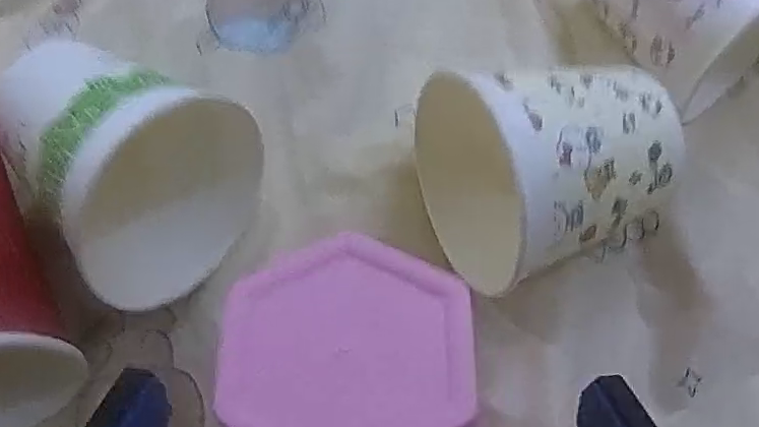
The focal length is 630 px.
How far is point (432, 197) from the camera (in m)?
0.214
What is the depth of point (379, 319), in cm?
11.3
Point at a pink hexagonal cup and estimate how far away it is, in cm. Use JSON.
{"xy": [346, 401], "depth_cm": 10.5}
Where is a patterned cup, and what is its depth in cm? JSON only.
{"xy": [532, 167], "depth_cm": 15.7}
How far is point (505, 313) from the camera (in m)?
0.204
